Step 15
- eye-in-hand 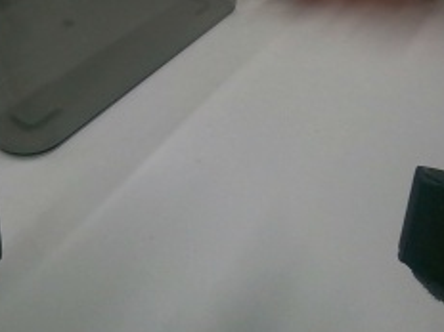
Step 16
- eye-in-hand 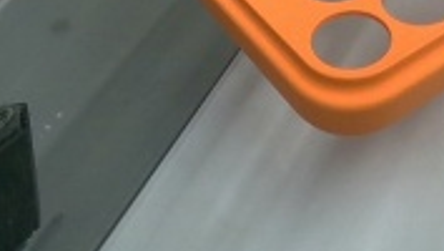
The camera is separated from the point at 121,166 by 0.173 m.
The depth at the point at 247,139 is 0.195 m.
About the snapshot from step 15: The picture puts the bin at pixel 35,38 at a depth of 0.157 m.
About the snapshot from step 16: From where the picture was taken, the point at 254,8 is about 0.126 m away.
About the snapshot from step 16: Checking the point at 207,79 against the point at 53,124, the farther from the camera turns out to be the point at 207,79.
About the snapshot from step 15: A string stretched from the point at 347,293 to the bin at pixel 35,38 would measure 0.164 m.
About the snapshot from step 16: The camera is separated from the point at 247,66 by 0.215 m.
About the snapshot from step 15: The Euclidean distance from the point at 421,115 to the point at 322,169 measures 0.088 m.
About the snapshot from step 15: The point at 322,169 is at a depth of 0.226 m.
